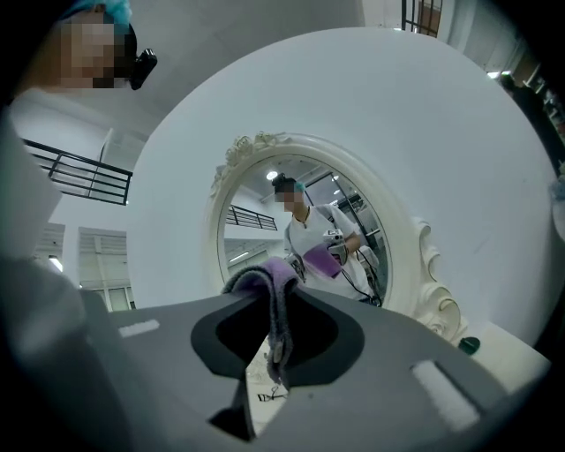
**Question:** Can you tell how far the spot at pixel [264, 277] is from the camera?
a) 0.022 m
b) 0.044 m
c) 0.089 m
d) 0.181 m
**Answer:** c) 0.089 m

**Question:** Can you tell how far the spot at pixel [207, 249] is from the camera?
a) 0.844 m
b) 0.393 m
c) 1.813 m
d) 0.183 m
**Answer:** b) 0.393 m

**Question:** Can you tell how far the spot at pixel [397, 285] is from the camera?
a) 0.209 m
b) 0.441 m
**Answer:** a) 0.209 m

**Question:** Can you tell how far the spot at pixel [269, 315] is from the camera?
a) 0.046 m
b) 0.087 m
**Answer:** b) 0.087 m

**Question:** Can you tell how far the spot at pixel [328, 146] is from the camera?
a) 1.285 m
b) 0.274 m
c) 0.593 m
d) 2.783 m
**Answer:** b) 0.274 m

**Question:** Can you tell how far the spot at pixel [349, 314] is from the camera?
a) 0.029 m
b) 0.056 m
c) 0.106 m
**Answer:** b) 0.056 m

